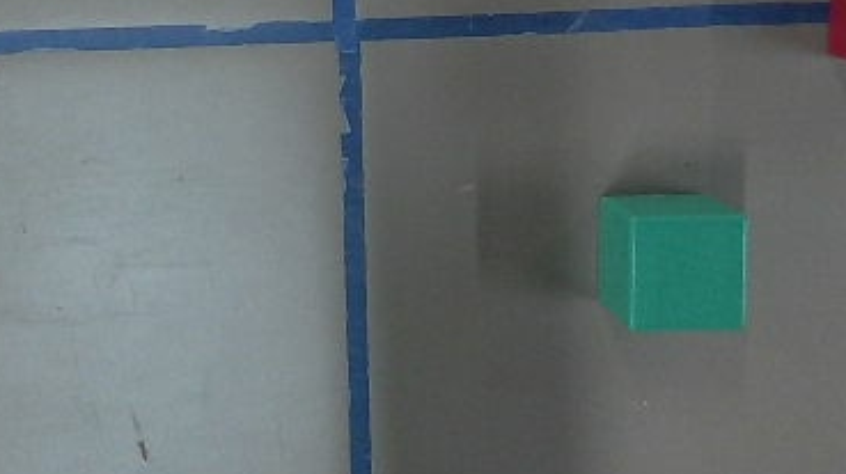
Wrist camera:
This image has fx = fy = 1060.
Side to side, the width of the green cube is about 6.2 cm.
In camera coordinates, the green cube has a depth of 43.8 cm.
